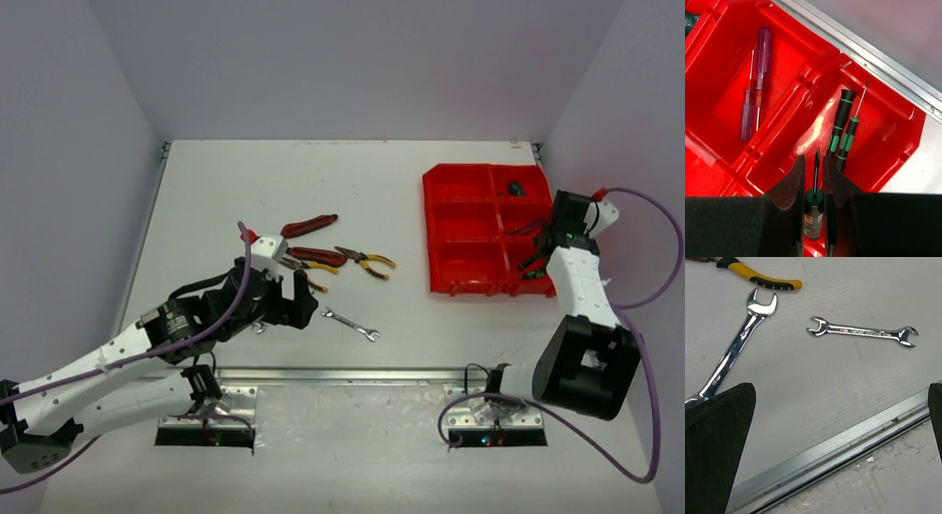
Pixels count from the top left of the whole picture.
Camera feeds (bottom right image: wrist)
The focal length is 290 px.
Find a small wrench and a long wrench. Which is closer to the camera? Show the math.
Small wrench: pixel (862, 332), depth ≈ 37.2 cm
Long wrench: pixel (735, 353), depth ≈ 32.4 cm
Compare the depths: 32.4 < 37.2
Closer to the camera: long wrench
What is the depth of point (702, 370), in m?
0.314
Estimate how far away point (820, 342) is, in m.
0.356
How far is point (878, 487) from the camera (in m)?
0.354
